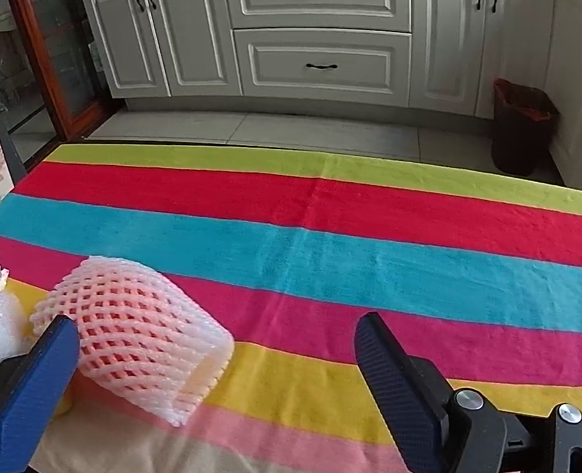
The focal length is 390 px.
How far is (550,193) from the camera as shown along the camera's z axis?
32.8 centimetres

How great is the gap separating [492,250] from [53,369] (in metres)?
0.300

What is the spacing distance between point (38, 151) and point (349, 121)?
159.2 cm

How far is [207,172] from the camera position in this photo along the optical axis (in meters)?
0.376

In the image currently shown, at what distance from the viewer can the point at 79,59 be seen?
1744 millimetres

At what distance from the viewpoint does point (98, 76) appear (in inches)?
74.62

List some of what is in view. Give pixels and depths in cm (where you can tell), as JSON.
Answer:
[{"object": "fruit net", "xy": [146, 338]}, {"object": "small dark bin", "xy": [520, 123], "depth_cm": 117.9}, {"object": "striped tablecloth", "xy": [404, 256], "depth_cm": 28.5}]

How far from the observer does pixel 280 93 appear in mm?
1635

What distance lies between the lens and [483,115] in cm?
144.3

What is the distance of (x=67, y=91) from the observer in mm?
1733

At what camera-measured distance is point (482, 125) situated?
4.903 ft

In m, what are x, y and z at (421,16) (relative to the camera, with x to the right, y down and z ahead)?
(0.530, -0.806, 1.246)

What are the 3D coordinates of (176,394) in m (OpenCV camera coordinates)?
(-0.053, 0.078, 0.175)

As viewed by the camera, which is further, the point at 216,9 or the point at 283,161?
the point at 216,9

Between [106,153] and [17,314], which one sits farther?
[106,153]

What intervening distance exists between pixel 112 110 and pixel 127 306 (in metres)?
2.123

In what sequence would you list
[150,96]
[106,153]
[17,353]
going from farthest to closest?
[150,96] → [106,153] → [17,353]

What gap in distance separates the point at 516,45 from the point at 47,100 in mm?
2173
